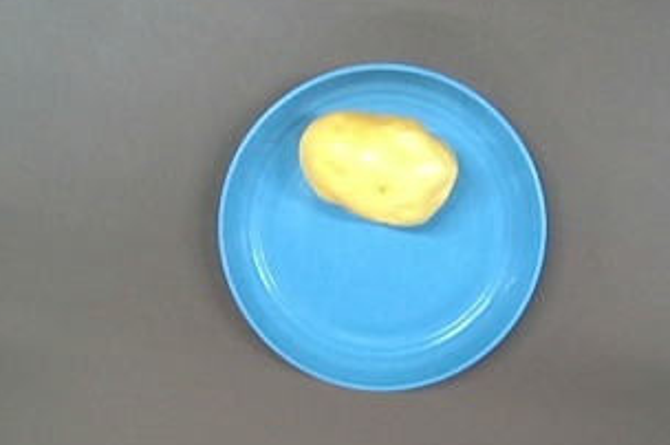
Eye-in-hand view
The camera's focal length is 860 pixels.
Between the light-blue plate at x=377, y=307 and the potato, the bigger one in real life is the light-blue plate.
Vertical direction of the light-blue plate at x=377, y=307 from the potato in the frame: down
